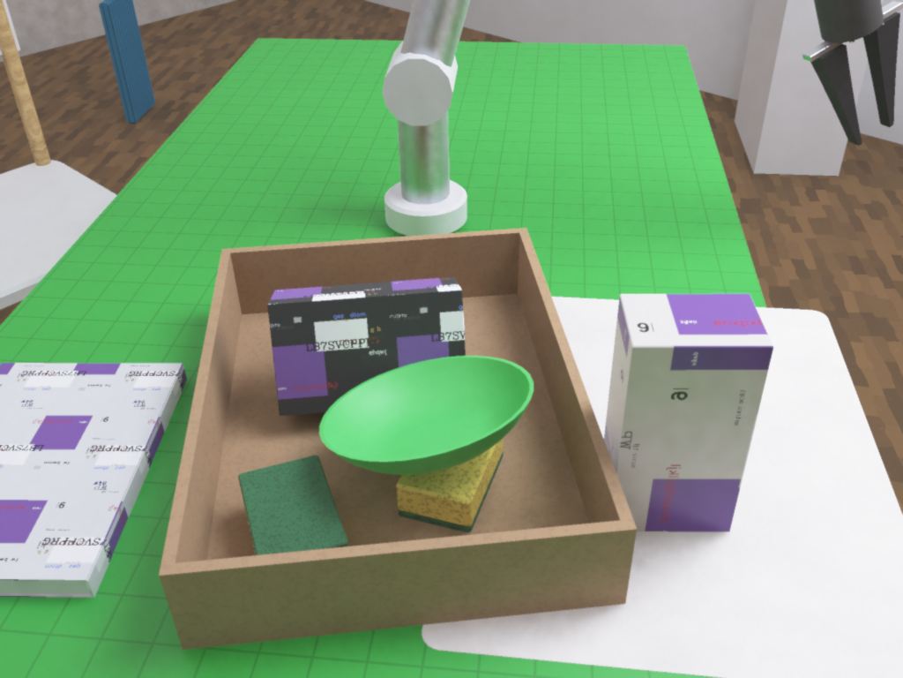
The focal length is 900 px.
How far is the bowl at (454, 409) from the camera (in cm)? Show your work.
Actual span ~ 15.8 cm
Endpoints: (323, 442), (533, 390)
Span in the image = sqrt((533 - 323)**2 + (442 - 390)**2) = 216 px
Depth = focal length * actual span / span in the image = 900 * 15.8 / 216 = 65.8 cm
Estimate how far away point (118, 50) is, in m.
2.931
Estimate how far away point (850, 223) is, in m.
2.423
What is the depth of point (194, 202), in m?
1.119
